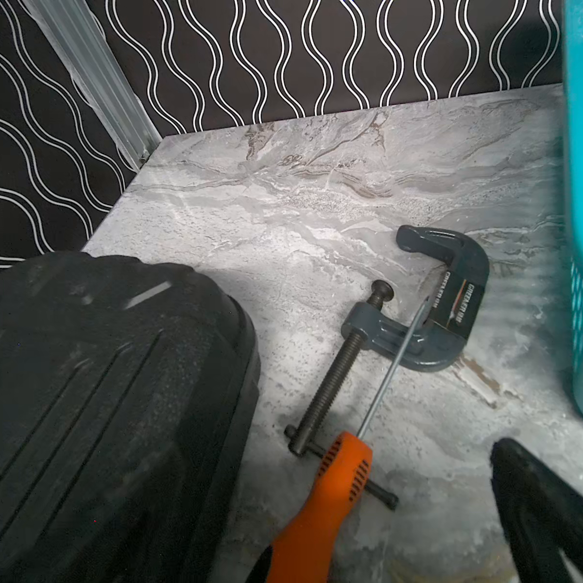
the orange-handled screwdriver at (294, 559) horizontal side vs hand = left
